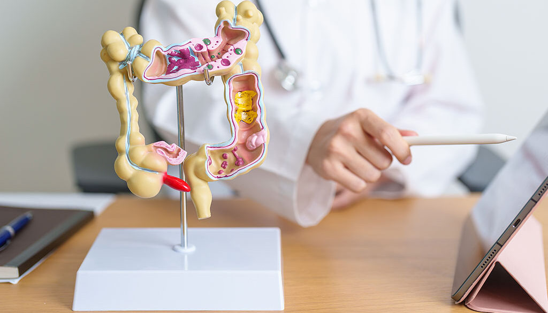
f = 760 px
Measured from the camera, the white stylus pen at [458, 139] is sixty-seven centimetres away.
